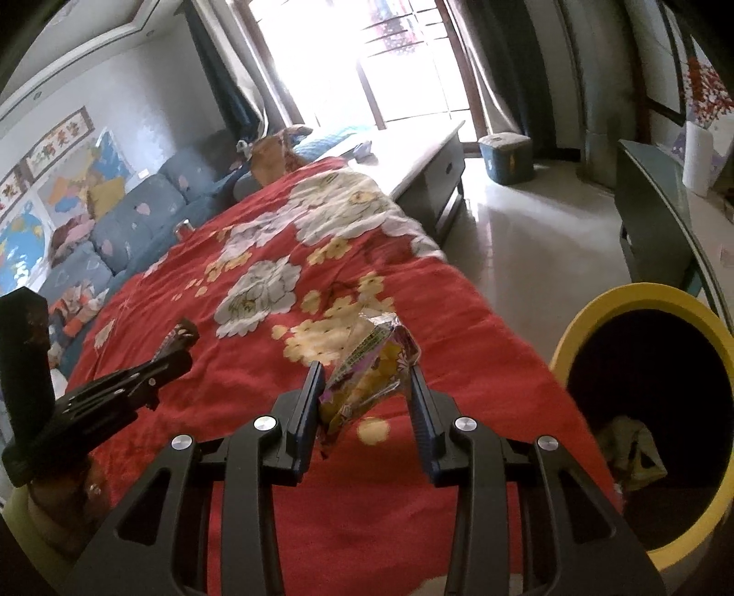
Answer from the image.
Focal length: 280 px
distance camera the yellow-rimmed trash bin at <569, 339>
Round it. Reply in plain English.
Along the camera's viewing axis, the yellow-rimmed trash bin at <569, 339> is 19 centimeters out.

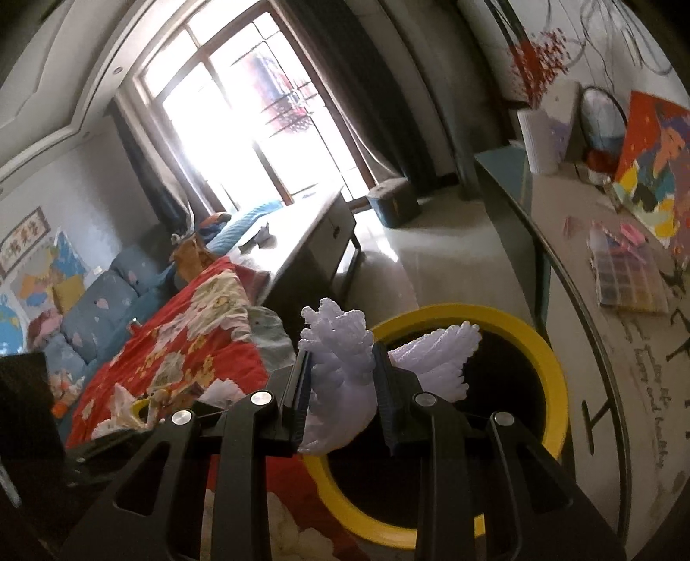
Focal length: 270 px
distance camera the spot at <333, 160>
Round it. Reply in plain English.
Along the camera's viewing axis, the spot at <333, 160> is 216 centimeters out.

